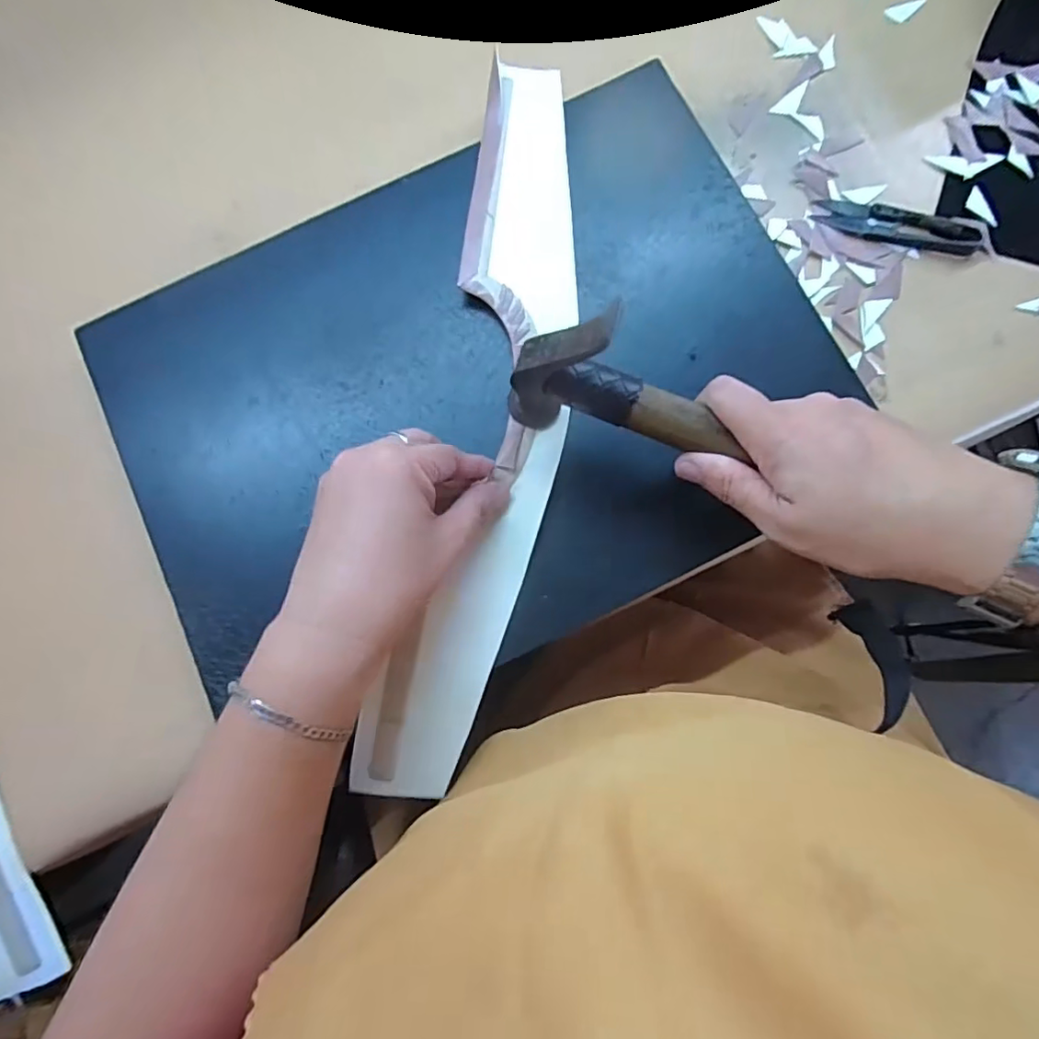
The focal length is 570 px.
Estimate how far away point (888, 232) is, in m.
0.359
